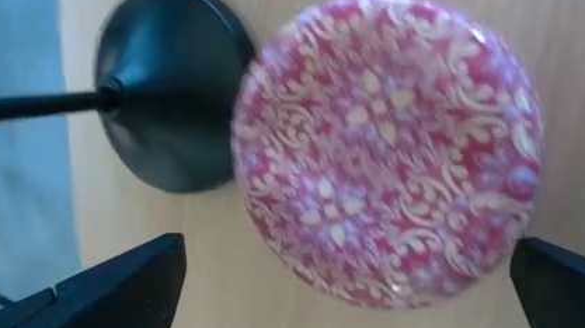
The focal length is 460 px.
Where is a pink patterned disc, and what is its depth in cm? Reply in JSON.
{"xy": [389, 126], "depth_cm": 8.2}
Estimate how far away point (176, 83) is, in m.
0.13
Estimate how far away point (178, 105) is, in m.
0.13
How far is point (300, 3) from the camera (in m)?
0.13
